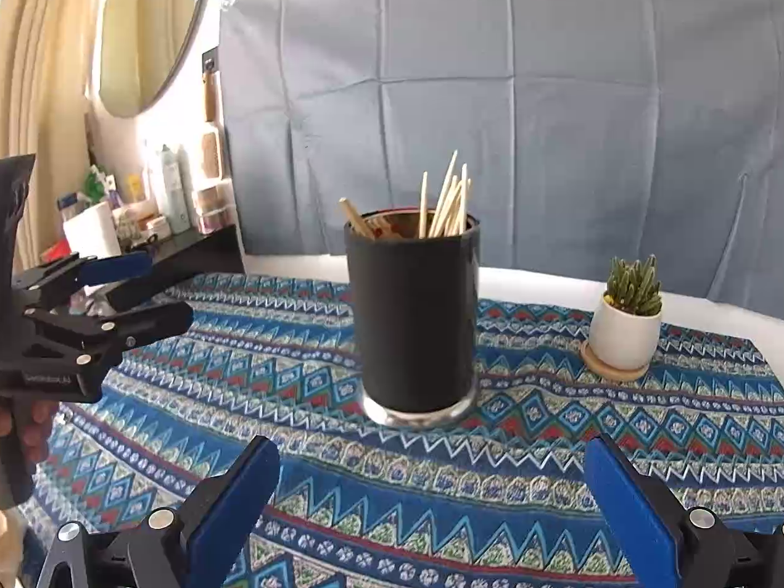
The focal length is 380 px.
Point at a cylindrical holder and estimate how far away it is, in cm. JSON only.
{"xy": [415, 291], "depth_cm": 26.8}
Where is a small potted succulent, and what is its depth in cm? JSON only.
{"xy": [624, 332], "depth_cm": 34.4}
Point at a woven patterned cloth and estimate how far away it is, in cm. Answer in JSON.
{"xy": [412, 578], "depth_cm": 20.3}
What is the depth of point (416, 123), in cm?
52.5
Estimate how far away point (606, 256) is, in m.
0.529
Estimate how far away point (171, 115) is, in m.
0.653
